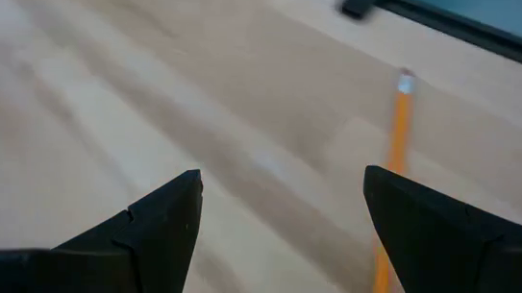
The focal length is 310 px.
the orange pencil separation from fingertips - 13.2 cm
